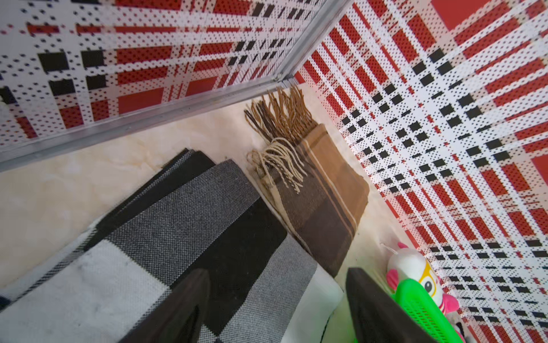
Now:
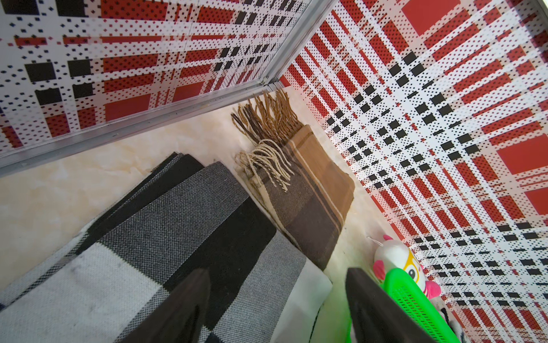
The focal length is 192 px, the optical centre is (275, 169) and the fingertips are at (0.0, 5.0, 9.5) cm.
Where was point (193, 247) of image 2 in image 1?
[201, 248]
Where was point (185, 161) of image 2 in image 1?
[196, 157]
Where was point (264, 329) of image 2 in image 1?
[271, 338]
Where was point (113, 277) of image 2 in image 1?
[120, 276]
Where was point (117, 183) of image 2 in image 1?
[127, 179]
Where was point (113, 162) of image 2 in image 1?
[124, 157]
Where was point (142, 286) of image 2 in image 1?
[149, 286]
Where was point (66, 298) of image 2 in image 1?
[71, 297]
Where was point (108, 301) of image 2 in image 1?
[114, 301]
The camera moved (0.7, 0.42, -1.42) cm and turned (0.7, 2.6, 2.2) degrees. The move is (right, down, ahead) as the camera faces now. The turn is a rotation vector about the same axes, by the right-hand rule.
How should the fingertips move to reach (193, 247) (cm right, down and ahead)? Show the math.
In image 1: (201, 248)
Lens distortion: small
Corrected for the turn = (201, 248) rotated by (-0.7, -2.6, -2.2) degrees = (194, 255)
Parallax in y = 255 - 247 = 8 px, too small to triangulate
Depth ~ 24.4 cm
Right of the camera ~ -10.4 cm
Down from the camera ~ 9.3 cm
From the fingertips = (right, down, depth) - fingertips = (-10.4, 9.3, 24.4) - (0.0, 5.0, 9.5) = (-10.4, 4.3, 14.9) cm
If I closed now, would that point be between the fingertips? no
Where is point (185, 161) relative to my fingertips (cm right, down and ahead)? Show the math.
In image 1: (196, 157)
Lens distortion: small
Corrected for the turn = (196, 157) rotated by (-0.7, -2.6, -2.2) degrees = (185, 162)
Parallax in y = 162 - 161 = 1 px, too small to triangulate
Depth ~ 28.5 cm
Right of the camera = (x - centre x) * depth / focal length = (185 - 275) * 28.5 / 192 = -13.4 cm
Down from the camera = (y - centre y) * depth / focal length = (161 - 169) * 28.5 / 192 = -1.2 cm
From the fingertips = (right, down, depth) - fingertips = (-13.4, -1.2, 28.5) - (0.0, 5.0, 9.5) = (-13.4, -6.2, 19.0) cm
If I closed now, would that point be between the fingertips? no
